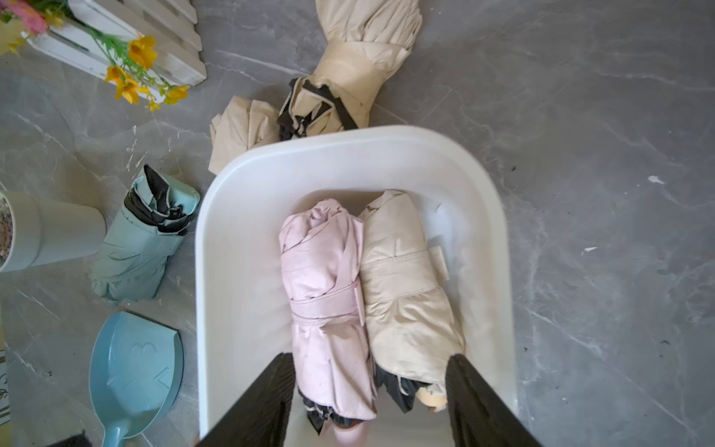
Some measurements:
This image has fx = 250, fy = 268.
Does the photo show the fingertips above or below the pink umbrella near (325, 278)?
below
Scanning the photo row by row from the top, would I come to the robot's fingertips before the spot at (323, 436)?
yes
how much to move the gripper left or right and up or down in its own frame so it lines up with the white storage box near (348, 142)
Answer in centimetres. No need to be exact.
left by 1 cm, up by 7 cm
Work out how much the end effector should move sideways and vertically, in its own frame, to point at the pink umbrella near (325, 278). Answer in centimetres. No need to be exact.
left by 3 cm, down by 3 cm
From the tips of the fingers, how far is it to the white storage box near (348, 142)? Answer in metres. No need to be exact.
0.10 m
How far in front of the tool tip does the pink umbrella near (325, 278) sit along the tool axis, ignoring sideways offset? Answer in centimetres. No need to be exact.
9 cm
